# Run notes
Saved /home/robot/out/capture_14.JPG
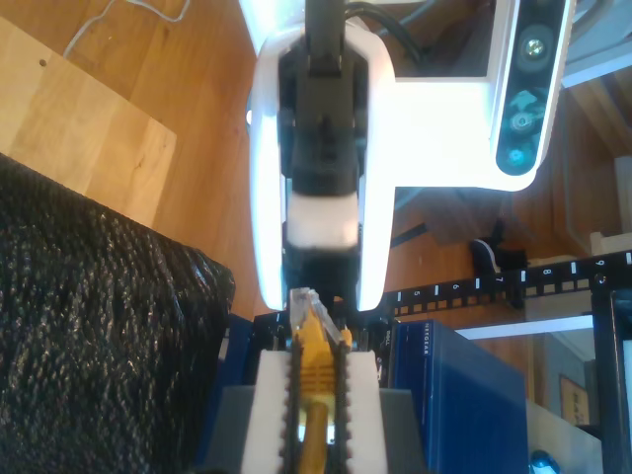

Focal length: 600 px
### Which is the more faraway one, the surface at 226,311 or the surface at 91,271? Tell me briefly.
The surface at 226,311, I'd say.

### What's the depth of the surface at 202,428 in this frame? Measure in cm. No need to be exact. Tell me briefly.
Maybe 63cm.

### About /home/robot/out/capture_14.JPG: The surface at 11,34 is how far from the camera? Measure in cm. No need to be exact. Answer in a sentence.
Its depth is about 65cm.

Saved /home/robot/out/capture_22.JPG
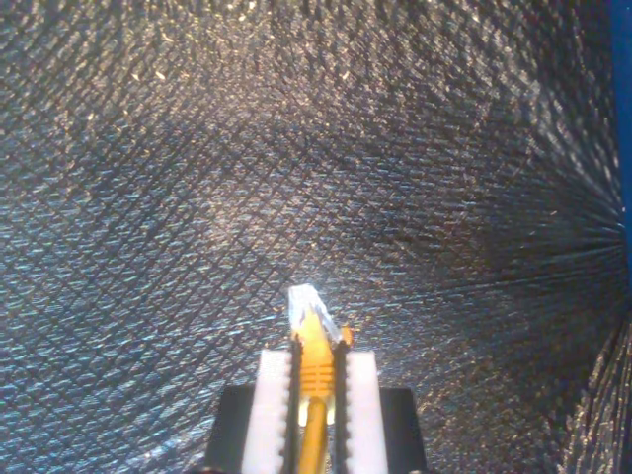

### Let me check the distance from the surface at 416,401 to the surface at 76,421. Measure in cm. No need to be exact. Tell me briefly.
Somewhere around 18cm.

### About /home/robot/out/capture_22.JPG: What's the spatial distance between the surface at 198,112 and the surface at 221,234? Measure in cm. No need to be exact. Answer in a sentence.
They're about 7cm apart.

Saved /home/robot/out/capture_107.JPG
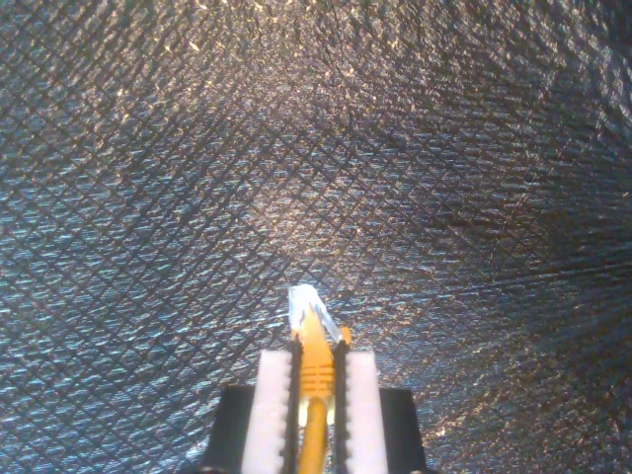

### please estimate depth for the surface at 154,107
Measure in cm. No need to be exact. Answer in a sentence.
Its depth is about 30cm.

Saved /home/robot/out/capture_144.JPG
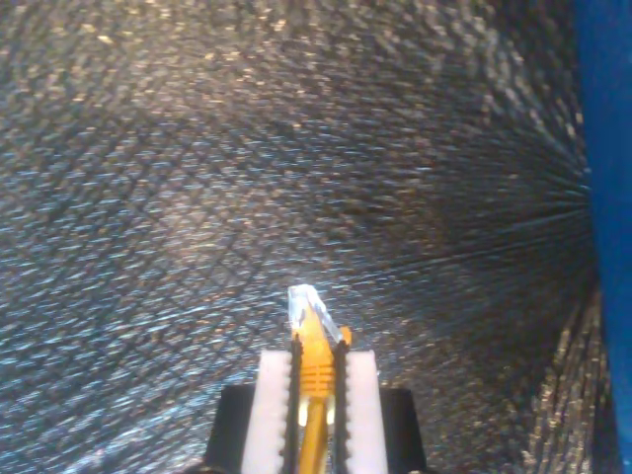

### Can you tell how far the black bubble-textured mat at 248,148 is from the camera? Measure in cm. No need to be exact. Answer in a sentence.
Its depth is about 30cm.

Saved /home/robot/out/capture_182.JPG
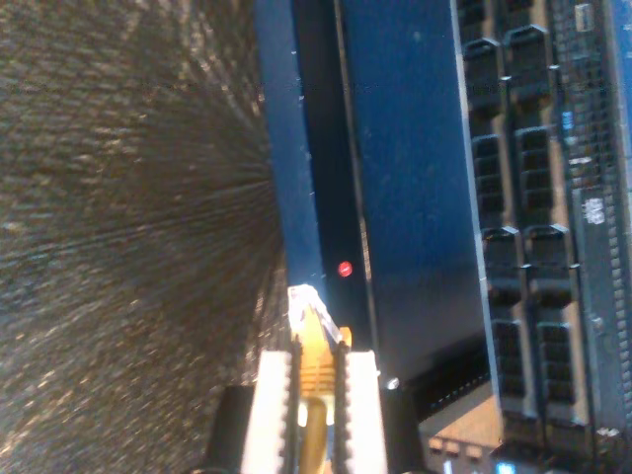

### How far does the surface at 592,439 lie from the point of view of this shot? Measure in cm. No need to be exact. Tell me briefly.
Looks like 33cm.

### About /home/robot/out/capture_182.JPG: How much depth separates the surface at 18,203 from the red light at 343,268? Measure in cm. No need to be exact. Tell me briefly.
19cm farther.

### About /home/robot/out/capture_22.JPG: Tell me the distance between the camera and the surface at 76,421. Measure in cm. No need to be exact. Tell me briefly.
Depth: 31cm.

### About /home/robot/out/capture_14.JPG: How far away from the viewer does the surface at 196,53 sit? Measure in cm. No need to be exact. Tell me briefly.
201cm.

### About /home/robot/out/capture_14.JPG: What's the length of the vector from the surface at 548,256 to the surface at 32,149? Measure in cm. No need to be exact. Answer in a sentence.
It's about 270cm.

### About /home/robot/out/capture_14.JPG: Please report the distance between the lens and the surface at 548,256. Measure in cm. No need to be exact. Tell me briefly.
Depth: 294cm.

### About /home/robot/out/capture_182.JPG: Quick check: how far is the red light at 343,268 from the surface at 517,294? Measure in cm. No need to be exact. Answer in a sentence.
I'd say 14cm.

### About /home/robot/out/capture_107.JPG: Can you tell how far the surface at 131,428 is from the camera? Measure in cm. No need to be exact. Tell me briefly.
29cm, roughly.

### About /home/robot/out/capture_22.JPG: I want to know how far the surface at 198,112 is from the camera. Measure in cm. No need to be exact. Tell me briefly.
Roughly 33cm from the viewpoint.

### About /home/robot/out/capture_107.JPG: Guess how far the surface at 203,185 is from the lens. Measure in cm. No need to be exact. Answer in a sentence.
The depth is 30cm.

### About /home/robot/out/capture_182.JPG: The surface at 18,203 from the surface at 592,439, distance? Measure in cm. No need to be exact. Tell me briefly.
Approximately 32cm.

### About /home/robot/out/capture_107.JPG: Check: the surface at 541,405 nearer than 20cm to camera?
No

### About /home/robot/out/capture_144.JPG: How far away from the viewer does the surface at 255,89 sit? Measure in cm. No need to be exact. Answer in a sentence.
I'd estimate 30cm.

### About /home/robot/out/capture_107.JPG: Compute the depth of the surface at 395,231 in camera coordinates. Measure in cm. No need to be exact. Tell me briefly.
Estimated at 31cm.

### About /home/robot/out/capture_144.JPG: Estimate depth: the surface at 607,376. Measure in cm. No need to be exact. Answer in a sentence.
It's about 34cm away.

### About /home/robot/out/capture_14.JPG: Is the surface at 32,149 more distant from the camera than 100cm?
No

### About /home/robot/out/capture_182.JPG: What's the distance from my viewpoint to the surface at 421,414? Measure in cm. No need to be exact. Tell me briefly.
Depth: 52cm.

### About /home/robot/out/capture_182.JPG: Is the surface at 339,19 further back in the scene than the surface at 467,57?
Yes

